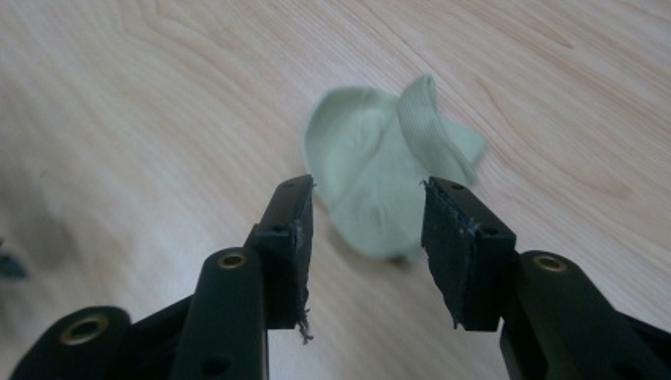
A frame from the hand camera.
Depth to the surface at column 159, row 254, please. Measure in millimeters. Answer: Roughly 180 mm.
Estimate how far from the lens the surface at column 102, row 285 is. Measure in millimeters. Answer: Roughly 176 mm.
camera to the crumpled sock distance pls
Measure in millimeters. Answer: Roughly 182 mm.
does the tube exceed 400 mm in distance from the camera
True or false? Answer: I can't find the tube in this picture.
